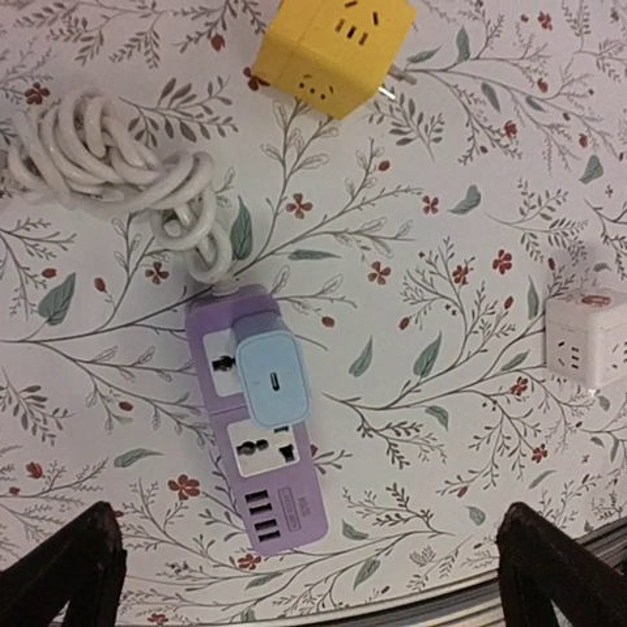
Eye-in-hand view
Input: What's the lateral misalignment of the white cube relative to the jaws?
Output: 18.4cm to the right, more or less.
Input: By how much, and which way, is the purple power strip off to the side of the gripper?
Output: From here, 2.0cm to the left.
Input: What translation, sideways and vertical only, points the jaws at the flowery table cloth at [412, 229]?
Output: 6.2cm to the right and 1.9cm up in the tool frame.
